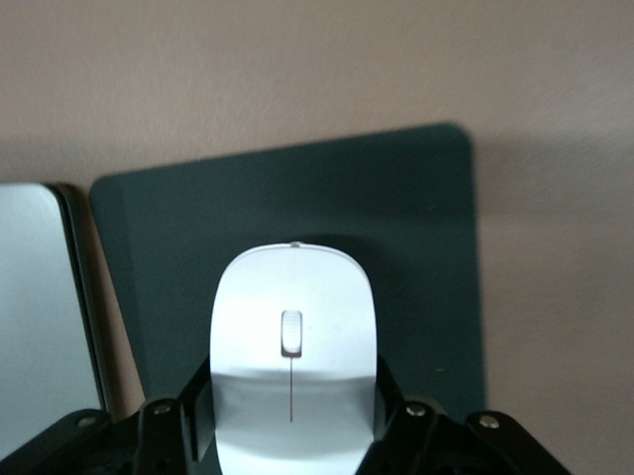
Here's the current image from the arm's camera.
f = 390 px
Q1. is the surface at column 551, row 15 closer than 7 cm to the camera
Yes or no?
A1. no

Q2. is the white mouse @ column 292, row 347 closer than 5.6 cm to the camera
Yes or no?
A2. no

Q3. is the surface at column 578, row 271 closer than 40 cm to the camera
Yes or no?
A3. yes

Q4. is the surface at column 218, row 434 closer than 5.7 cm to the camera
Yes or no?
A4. no

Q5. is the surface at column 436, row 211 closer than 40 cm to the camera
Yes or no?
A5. yes

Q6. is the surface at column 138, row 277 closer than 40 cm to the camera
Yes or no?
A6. yes

